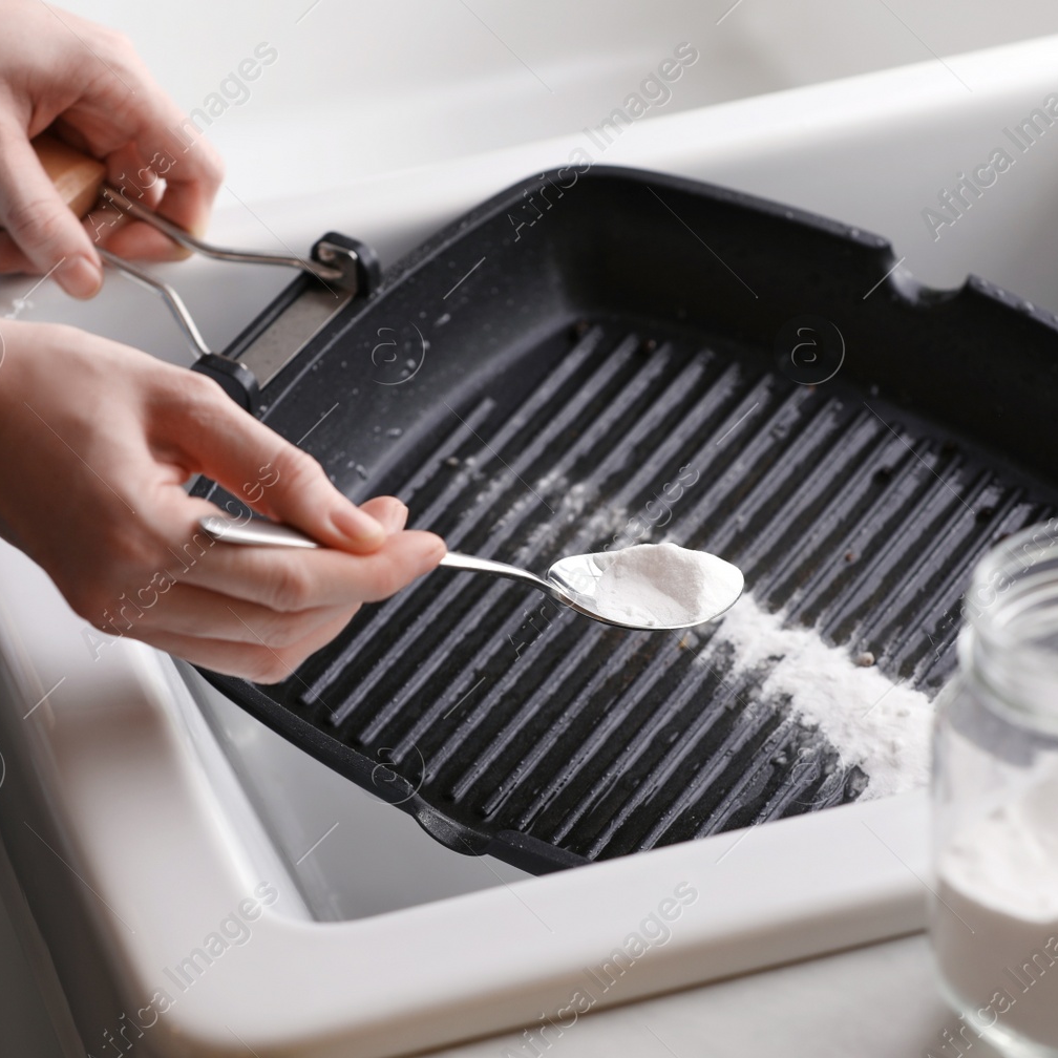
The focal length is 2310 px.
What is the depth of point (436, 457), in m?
0.801
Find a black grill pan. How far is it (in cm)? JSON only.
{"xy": [679, 445], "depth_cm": 80.2}
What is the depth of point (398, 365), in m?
0.804
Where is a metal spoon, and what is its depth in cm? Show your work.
Position in the image: (554, 583)
Endpoints: (202, 523), (721, 613)
Span in the image = sqrt((721 - 202)^2 + (613 - 523)^2) = 527 px
Actual span: about 16.3 cm
Distance = focal length * actual span / span in the image = 2310 * 16.3 / 527 = 71.4 cm
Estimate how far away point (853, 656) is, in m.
0.722
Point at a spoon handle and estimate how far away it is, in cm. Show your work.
Position in the image: (305, 541)
Endpoints: (202, 524), (554, 588)
Span in the image = sqrt((554 - 202)^2 + (588 - 524)^2) = 358 px
Actual span: about 9.4 cm
Distance = focal length * actual span / span in the image = 2310 * 9.4 / 358 = 60.7 cm
